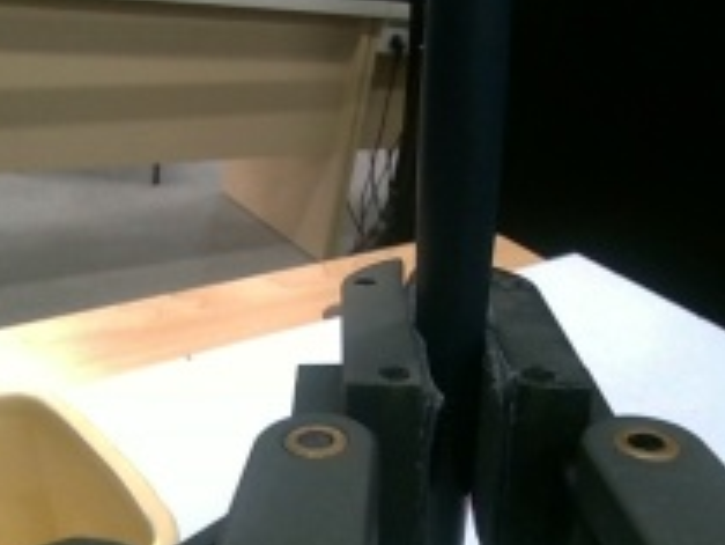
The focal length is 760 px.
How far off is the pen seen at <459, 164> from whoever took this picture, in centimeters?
The distance from the camera to the pen seen at <459, 164> is 8.6 centimeters.
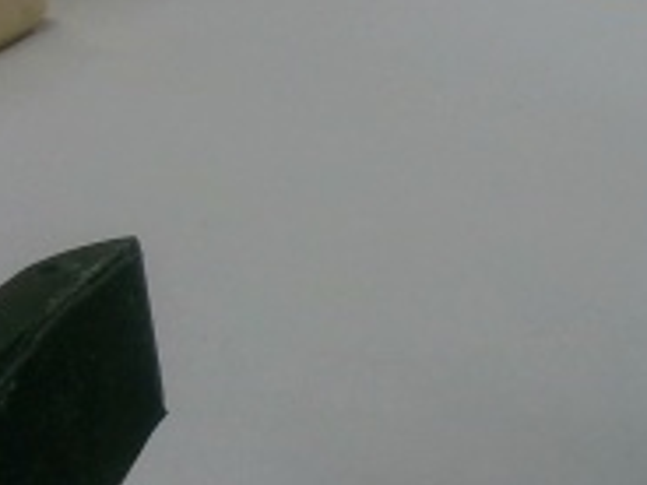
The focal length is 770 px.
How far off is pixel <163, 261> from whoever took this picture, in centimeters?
The distance from the camera to pixel <163, 261> is 25.8 centimeters.
